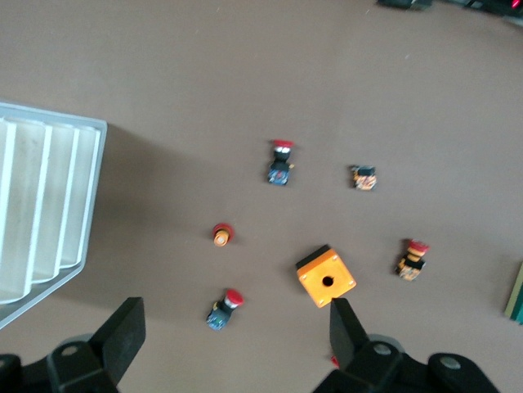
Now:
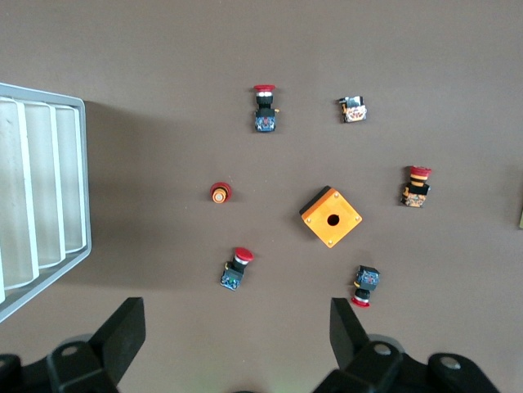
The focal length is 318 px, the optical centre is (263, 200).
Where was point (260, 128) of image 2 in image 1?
[272, 180]
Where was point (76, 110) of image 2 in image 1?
[98, 132]
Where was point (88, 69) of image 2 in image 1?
[118, 94]
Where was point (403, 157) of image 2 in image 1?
[404, 230]
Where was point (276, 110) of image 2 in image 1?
[291, 166]
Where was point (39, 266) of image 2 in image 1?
[32, 281]
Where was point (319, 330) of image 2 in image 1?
[294, 383]
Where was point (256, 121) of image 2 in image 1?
[270, 173]
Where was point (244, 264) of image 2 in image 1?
[233, 308]
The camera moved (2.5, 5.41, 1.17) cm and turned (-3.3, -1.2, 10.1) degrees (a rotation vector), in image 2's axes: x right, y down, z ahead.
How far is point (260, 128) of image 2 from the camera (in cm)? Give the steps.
Same point in image 1: (272, 180)
Lens distortion: small
Without the rotation = (272, 180) rotated by (3.3, 1.2, -10.1) degrees = (273, 160)
Shift in y = 160 - 128 = 32 px
Pixels from centre = 160 - 200 = -40 px
Depth = (focal length · move down - pixels from centre · move ahead) / shift = (318 · 5.41 - (-40) · 1.17) / 32 = (1720.38 - (-46.8)) / 32 = 1767.18 / 32 = 55.2 cm
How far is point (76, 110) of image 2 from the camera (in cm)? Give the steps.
Same point in image 1: (98, 132)
Lens distortion: small
Without the rotation = (98, 132) rotated by (3.3, 1.2, -10.1) degrees = (94, 143)
Shift in y = 143 - 110 = 33 px
Pixels from centre = 143 - 200 = -57 px
Depth = (focal length · move down - pixels from centre · move ahead) / shift = (318 · 5.41 - (-57) · 1.17) / 33 = (1720.38 - (-66.69)) / 33 = 1787.07 / 33 = 54.2 cm
